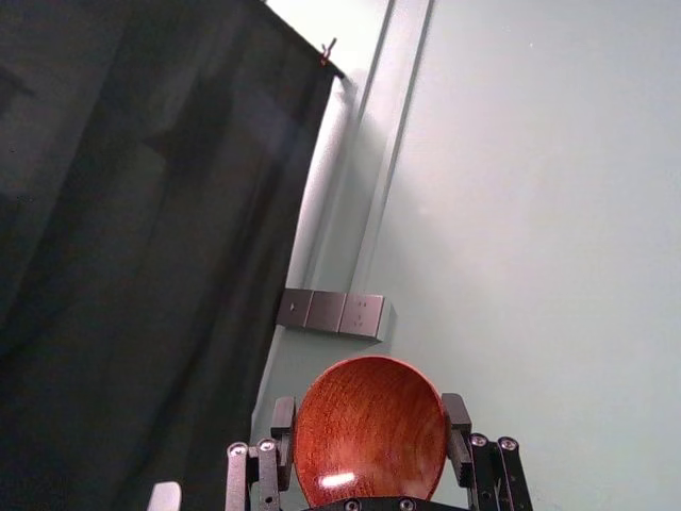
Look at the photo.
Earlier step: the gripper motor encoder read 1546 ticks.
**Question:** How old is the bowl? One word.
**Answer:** Unknown

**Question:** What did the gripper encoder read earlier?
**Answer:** 1546 ticks

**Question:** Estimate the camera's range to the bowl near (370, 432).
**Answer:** About 164 mm

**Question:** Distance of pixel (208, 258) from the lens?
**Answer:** About 881 mm

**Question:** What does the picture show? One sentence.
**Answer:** A gripper holds a shiny reddish-brown wooden bowl in front of a pale wall, with a dark cloth hanging on the left.

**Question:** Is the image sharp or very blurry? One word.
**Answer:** Sharp

